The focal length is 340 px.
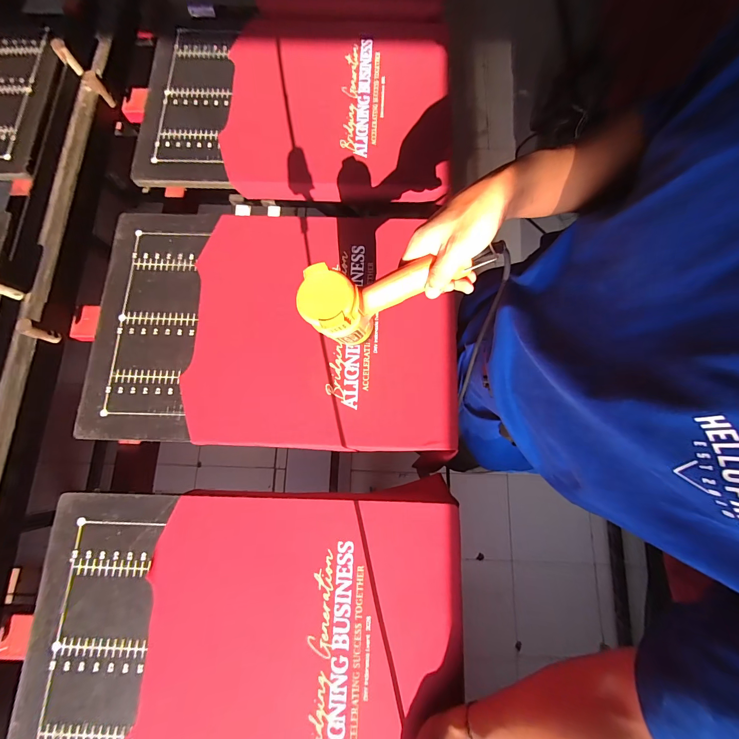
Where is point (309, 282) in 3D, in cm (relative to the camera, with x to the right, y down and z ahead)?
(-6.1, -8.8, 34.1)

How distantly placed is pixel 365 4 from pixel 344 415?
0.910 metres

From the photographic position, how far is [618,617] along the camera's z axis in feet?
3.633

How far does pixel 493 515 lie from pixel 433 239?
1.311m

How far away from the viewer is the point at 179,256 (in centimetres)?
60.2

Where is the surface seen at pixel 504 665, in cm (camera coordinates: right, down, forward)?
(50.8, 111.6, 128.1)

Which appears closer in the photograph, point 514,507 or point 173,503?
point 173,503

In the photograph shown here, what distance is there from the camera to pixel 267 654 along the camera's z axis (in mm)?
469

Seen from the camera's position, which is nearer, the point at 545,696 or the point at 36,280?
the point at 545,696

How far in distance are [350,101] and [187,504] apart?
2.605 ft

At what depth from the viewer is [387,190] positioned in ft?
2.138

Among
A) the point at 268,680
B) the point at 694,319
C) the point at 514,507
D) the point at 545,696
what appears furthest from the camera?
the point at 514,507

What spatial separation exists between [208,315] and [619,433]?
57.6 cm

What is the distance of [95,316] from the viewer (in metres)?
0.594

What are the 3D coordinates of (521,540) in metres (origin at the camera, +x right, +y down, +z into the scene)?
(0.593, 0.669, 1.328)

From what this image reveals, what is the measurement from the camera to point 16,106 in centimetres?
69.7

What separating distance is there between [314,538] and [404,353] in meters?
0.314

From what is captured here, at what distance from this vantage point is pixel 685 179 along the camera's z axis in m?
0.213

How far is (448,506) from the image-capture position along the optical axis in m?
0.508

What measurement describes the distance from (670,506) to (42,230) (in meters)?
0.968

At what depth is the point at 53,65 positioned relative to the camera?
67.3cm

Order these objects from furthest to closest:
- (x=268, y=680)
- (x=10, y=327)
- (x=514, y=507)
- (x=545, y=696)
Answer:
(x=514, y=507)
(x=10, y=327)
(x=268, y=680)
(x=545, y=696)

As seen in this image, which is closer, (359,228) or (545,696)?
(545,696)
